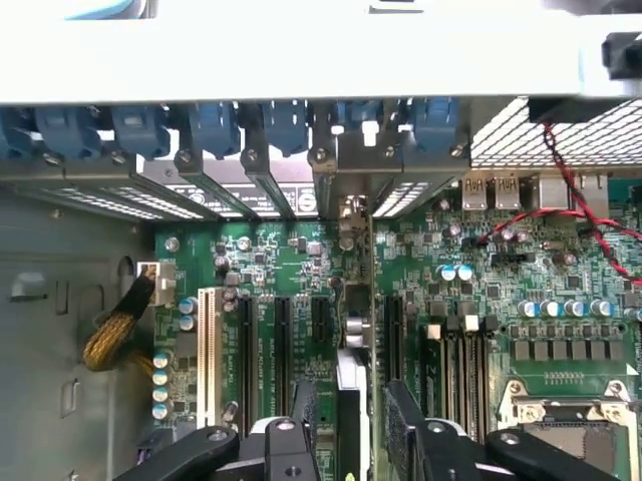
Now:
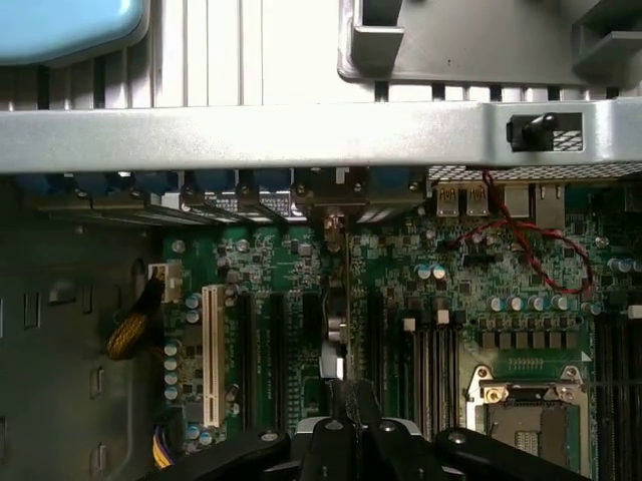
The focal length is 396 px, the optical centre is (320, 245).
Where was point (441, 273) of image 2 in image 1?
[468, 273]
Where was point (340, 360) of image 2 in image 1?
[361, 368]
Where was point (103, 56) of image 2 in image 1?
hidden
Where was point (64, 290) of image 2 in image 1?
[33, 283]
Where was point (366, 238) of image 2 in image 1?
[382, 236]
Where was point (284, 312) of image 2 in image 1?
[290, 318]
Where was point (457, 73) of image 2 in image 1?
hidden
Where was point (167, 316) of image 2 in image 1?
[157, 322]
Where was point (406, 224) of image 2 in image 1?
[427, 221]
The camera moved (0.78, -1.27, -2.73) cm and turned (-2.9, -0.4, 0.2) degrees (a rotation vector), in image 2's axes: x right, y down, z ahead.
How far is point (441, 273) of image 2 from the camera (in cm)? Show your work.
Same point in image 1: (468, 273)
Lens distortion: small
Without the rotation = (468, 273) rotated by (2.9, 0.4, -0.2) degrees = (471, 252)
Disparity in x = 471 - 441 = 30 px
Pixels from centre = 471 - 320 = 151 px
Depth = (focal length * move right - pixels from centre * move ahead) / disparity = (396 * 0.78 - 151 * (-2.73)) / 30 = (308.88 - (-412.23)) / 30 = 721.11 / 30 = 24.0 cm
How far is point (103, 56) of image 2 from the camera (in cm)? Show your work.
Same point in image 1: hidden, so can't triangulate
Estimated depth ~ 27.6 cm
